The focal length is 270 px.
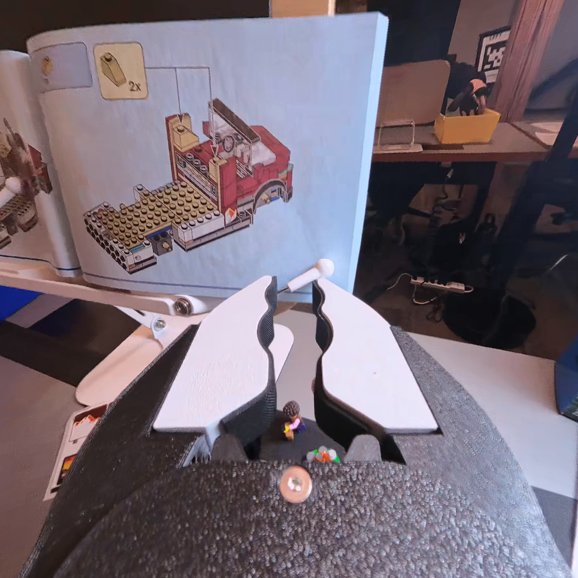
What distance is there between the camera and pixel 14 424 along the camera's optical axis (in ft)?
0.948

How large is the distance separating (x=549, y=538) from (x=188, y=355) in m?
0.089

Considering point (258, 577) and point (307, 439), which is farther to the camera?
point (307, 439)

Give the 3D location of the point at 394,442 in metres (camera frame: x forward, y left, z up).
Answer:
(0.059, -0.024, -0.035)

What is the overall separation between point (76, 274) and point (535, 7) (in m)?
2.455

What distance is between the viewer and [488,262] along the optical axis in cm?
154.3

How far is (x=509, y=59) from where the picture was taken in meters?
1.597

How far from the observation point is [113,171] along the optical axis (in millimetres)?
149

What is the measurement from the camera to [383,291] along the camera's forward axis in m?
1.577

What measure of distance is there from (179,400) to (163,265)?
10.9cm

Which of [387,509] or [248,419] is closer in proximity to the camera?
[387,509]

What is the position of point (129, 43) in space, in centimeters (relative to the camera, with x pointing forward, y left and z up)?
(12.8, 7.2, 11.1)

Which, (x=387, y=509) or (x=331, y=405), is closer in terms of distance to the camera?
(x=387, y=509)

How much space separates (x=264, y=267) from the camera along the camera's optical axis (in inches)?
5.87

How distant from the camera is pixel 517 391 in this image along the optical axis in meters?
0.259

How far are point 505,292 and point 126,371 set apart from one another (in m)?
1.782

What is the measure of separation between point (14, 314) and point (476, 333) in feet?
5.015

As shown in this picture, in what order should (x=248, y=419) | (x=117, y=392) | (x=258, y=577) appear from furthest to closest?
(x=117, y=392) → (x=248, y=419) → (x=258, y=577)

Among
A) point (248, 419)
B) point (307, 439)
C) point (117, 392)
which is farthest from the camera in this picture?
point (117, 392)

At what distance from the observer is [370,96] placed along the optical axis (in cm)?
11.7

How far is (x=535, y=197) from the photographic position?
960 mm

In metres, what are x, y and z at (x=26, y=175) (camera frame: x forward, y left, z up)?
(0.181, 0.169, 0.072)
